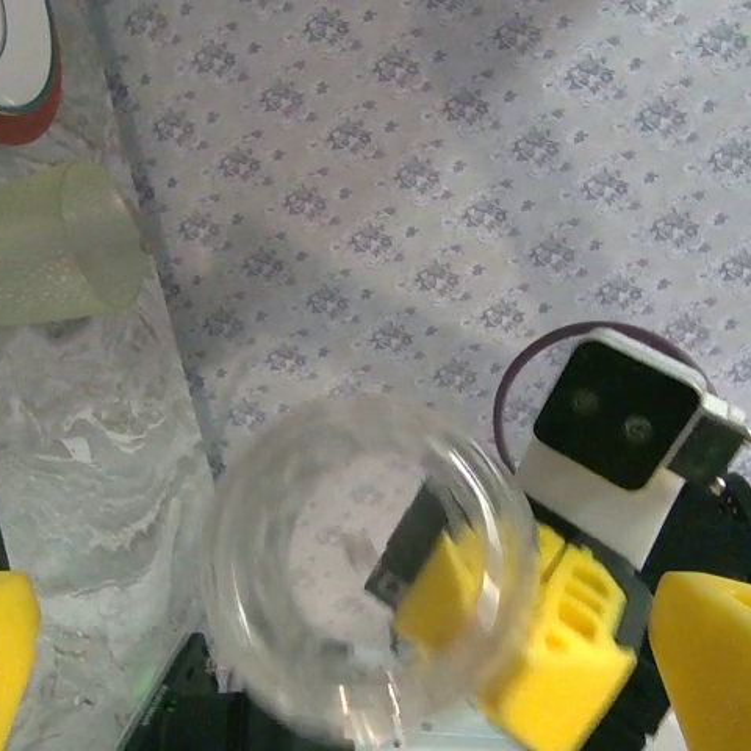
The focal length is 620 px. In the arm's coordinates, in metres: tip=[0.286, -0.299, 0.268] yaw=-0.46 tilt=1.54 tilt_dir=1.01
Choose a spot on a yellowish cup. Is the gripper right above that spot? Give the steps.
Yellowish cup: pixel (16, 252)
Where the gripper would land: left of the image
Offset right in the image ≈ -0.022 m (as if seen from straight overhead; perspective puts the point's pixel right of the landing spot)
Offset up in the image ≈ 0.219 m
Image right, in the arm's axes = (cos(yaw), sin(yaw)) = (cos(-0.46), sin(-0.46)) = (0.896, -0.444)
Image up, in the arm's axes = (-sin(yaw), cos(yaw)) = (0.444, 0.896)
Move = offset right * image right + offset up * image up = -0.022 * (0.896, -0.444) + 0.219 * (0.444, 0.896) = (0.078, 0.206) m
Target = tip + move = (0.286, -0.299) + (0.078, 0.206) = (0.364, -0.093) m
Distance to move = sqrt(0.078^2 + 0.206^2) = 0.220 m
Lined up (within 0.02 m)? 0.220 >= 0.02, so no
